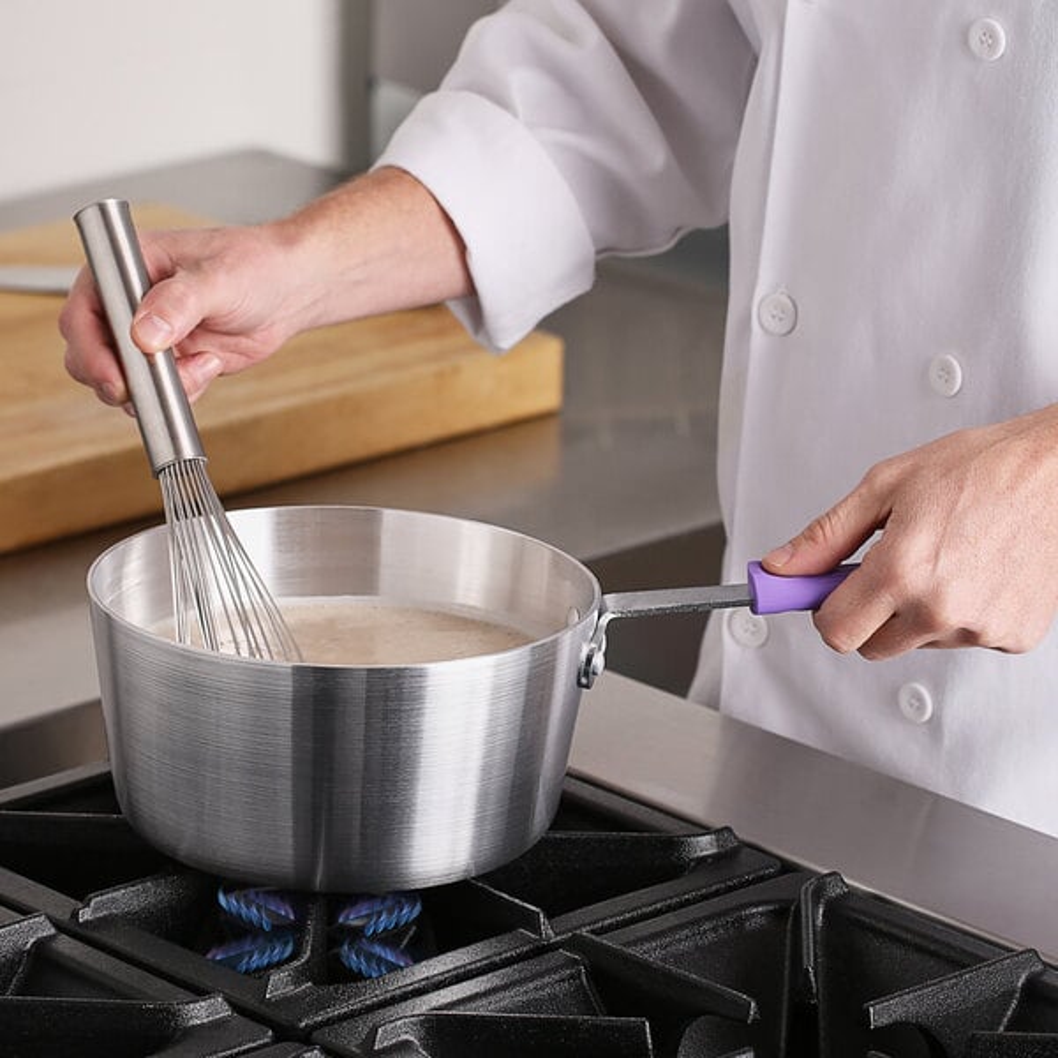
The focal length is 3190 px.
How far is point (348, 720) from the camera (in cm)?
120.8
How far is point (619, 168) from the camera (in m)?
1.693
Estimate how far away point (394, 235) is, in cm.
160.4
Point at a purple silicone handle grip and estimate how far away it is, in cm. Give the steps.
Location: (792, 589)
Edges: (750, 593), (857, 568)
Span in pixels = √((857 - 750)² + (593 - 568)²) = 110 px
Real span ≈ 4.5 cm
Distance = focal length × real span / span in pixels = 3190 × 4.5 / 110 = 130.5 cm
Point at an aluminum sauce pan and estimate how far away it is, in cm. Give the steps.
Location: (339, 722)
Edges: (106, 729), (575, 686)
Span in pixels = √((575 - 106)² + (729 - 686)²) = 471 px
Real span ≈ 18.4 cm
Distance = focal length × real span / span in pixels = 3190 × 18.4 / 471 = 124.6 cm
